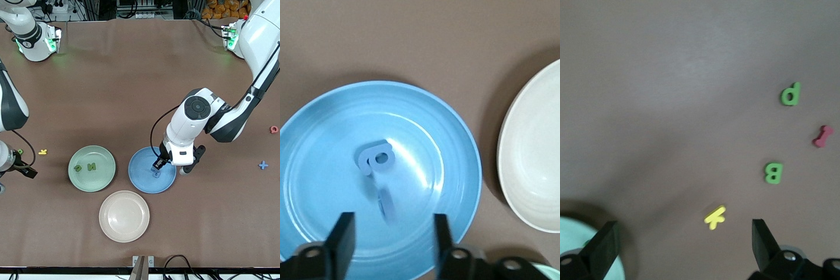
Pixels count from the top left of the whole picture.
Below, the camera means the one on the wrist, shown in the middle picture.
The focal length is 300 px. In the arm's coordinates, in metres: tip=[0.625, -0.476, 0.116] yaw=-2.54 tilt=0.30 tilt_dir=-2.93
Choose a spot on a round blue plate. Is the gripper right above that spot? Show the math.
Round blue plate: at (312, 138)
Spot straight below the gripper: (367, 172)
Gap right in the picture ≈ -0.045 m
Gap up in the picture ≈ 0.036 m
Picture right, in the arm's axes = (cos(yaw), sin(yaw)) = (cos(-2.54), sin(-2.54)) = (-0.824, -0.566)
Picture up, in the arm's axes = (-sin(yaw), cos(yaw)) = (0.566, -0.824)
Move = gap right × picture right + gap up × picture up = -0.045 × (-0.824, -0.566) + 0.036 × (0.566, -0.824) = (0.057, -0.004) m
Target = tip + move = (0.625, -0.476) + (0.057, -0.004) = (0.682, -0.480) m
Length of the move = √(0.057² + (-0.004)²) = 0.057 m
Lined up (within 0.02 m)? 0.057 ≥ 0.02, so no
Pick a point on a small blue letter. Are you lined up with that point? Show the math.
Small blue letter: at (374, 158)
Spot straight below the gripper: (367, 172)
Gap right in the picture ≈ 0.007 m
Gap up in the picture ≈ 0.013 m
Picture right, in the arm's axes = (cos(yaw), sin(yaw)) = (cos(-2.54), sin(-2.54)) = (-0.824, -0.566)
Picture up, in the arm's axes = (-sin(yaw), cos(yaw)) = (0.566, -0.824)
Move = gap right × picture right + gap up × picture up = 0.007 × (-0.824, -0.566) + 0.013 × (0.566, -0.824) = (0.002, -0.015) m
Target = tip + move = (0.625, -0.476) + (0.002, -0.015) = (0.627, -0.491) m
Length of the move = √(0.002² + (-0.015)²) = 0.015 m
Lined up (within 0.02 m)? 0.015 < 0.02, so yes
